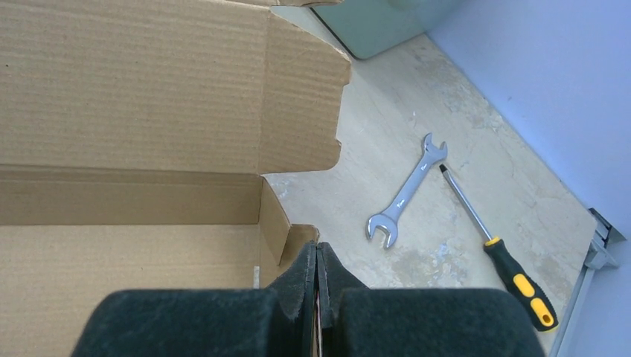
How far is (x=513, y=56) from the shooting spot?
0.461 meters

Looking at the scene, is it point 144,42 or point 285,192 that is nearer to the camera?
point 144,42

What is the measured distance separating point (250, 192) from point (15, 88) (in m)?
0.128

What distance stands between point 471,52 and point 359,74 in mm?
217

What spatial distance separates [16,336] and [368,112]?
1.136ft

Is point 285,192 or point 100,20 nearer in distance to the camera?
point 100,20

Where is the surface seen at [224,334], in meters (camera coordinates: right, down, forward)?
(-0.009, 0.015, 0.031)

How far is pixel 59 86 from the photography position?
152mm

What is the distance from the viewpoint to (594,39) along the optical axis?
392mm

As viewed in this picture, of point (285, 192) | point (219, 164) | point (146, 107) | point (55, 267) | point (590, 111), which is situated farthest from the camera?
point (590, 111)

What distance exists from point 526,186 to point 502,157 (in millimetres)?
50

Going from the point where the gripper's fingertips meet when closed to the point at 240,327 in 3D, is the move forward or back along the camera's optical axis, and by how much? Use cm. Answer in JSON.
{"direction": "back", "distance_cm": 11.6}

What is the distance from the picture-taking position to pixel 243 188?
0.212 metres

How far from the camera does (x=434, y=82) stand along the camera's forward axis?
45.2 centimetres

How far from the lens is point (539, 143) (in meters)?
0.494

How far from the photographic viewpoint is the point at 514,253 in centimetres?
37.4

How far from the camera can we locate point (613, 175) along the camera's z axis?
1.483 ft

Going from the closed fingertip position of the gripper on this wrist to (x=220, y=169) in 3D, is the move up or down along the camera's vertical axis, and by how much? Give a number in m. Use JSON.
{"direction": "up", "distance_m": 0.034}

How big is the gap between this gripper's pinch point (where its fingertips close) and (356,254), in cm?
16.0

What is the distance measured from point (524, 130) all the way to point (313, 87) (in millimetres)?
465

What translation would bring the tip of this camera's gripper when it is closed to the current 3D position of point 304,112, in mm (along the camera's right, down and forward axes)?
(-7, -62, 19)

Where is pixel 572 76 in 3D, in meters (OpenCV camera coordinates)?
(0.334, -0.142, 0.424)

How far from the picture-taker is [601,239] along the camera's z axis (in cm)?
47.7

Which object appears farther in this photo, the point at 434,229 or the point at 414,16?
the point at 414,16

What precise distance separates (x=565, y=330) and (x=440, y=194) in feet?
0.745

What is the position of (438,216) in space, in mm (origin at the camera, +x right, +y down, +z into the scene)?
(128, 37, 354)

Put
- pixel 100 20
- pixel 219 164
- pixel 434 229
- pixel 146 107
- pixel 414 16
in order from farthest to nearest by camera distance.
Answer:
pixel 414 16 → pixel 434 229 → pixel 219 164 → pixel 146 107 → pixel 100 20
